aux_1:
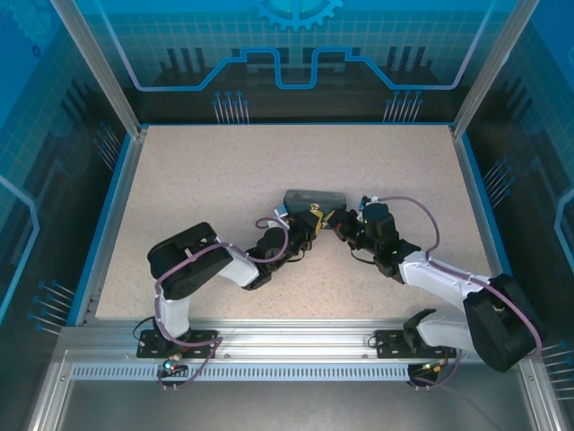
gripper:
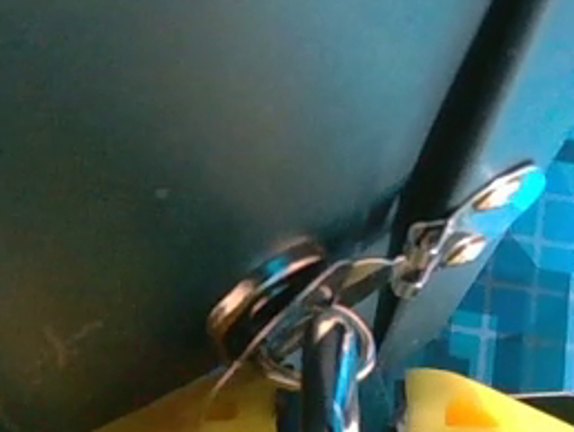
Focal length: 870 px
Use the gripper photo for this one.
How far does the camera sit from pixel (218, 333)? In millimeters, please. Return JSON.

{"result_mm": 82}

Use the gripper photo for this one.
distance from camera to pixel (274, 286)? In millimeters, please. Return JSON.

{"result_mm": 81}

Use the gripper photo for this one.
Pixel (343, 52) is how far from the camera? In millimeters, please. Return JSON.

{"result_mm": 61}

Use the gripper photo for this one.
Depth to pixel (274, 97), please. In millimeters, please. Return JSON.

{"result_mm": 60}

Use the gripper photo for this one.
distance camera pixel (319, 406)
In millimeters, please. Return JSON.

{"result_mm": 74}

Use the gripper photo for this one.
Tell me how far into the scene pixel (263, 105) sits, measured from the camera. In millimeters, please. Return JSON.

{"result_mm": 59}

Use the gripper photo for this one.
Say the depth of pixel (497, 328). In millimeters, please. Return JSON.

{"result_mm": 653}

